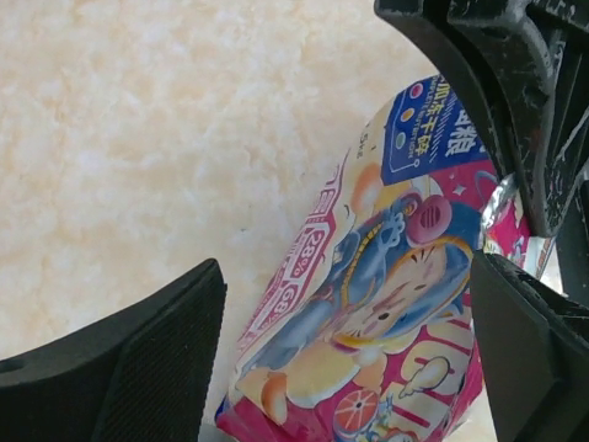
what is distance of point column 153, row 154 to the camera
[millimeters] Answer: Roughly 584 mm.
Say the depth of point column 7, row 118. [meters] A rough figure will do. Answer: About 0.63 m.
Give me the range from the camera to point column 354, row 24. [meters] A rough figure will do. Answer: The depth is 0.63 m.
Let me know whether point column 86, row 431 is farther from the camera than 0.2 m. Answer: nope
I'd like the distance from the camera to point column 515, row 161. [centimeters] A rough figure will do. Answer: Close to 19 cm.
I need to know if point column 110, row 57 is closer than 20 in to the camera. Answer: nope
